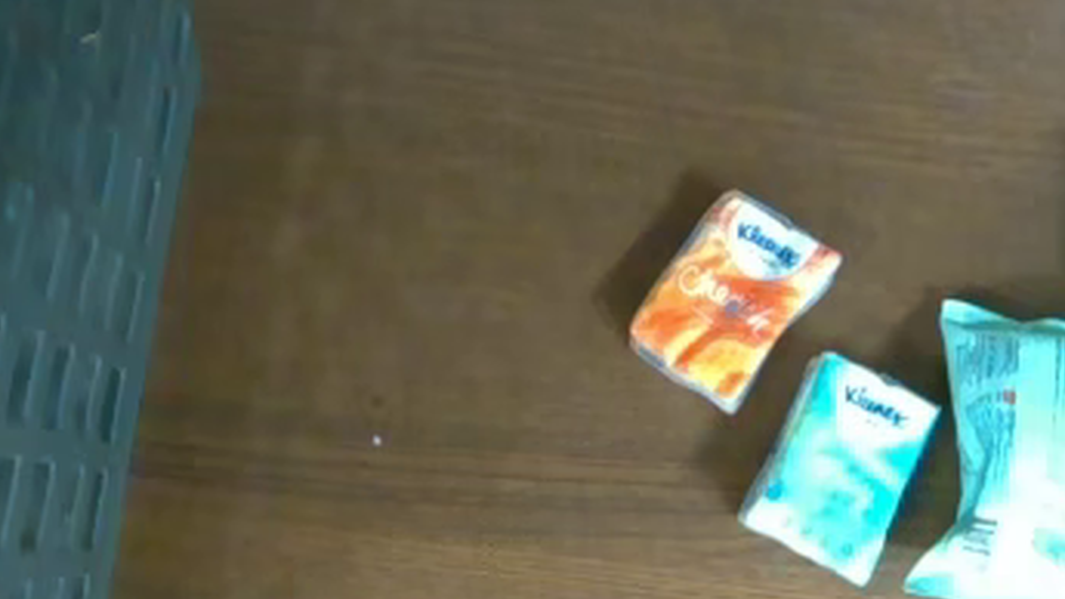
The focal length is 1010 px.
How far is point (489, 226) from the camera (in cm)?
42.4
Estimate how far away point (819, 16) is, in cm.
44.8
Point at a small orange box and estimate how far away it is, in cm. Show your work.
Location: (745, 279)
Opposite edges: (673, 379), (789, 219)
Apparent size = √((789 − 673)² + (379 − 219)²) = 198 px
Real size ≈ 8.0 cm
Distance = focal length × real size ÷ apparent size = 1010 × 8.0 ÷ 198 = 40.8 cm
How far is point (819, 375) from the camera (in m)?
0.387
